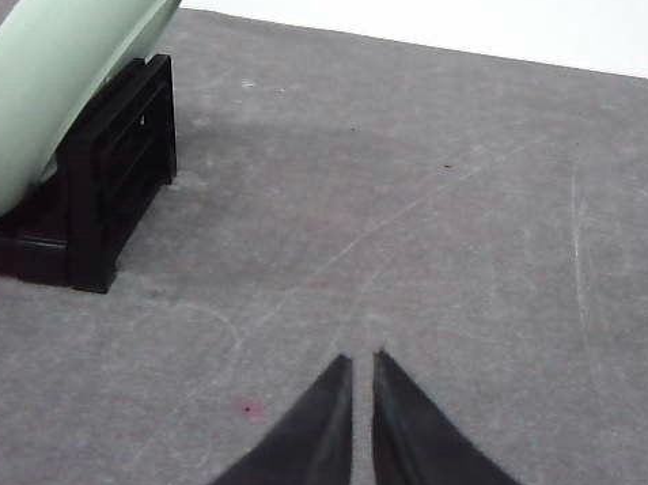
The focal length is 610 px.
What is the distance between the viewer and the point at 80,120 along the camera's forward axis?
0.27 meters

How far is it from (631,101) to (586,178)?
22.2 cm

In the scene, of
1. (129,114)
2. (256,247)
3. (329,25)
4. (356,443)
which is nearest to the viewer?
(356,443)

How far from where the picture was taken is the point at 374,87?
56.9cm

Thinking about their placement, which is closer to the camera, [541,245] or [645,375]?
[645,375]

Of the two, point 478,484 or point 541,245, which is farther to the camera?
point 541,245

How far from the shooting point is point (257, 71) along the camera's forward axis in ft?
1.86

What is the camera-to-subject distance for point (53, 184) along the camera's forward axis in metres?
0.32

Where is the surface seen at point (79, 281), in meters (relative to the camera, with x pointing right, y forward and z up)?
(-0.117, 0.304, -0.019)

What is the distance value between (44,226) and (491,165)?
1.021ft

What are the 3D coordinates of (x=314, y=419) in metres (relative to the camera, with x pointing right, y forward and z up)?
(-0.001, 0.095, -0.027)

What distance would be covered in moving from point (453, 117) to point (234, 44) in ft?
0.78

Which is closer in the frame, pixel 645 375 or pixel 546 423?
pixel 546 423

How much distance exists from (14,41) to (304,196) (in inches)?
8.38

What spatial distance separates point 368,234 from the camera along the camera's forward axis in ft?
1.21

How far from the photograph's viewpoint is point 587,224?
15.95 inches

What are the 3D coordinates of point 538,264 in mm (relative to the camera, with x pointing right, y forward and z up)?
(129, 363, -13)

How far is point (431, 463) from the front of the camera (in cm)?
8.1

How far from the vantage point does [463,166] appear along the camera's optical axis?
45.6 cm

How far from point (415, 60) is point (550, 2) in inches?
6.37

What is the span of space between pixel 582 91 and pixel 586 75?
0.207 ft

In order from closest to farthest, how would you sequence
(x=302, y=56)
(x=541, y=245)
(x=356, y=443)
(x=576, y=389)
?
(x=356, y=443) → (x=576, y=389) → (x=541, y=245) → (x=302, y=56)

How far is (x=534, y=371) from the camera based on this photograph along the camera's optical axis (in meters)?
0.29
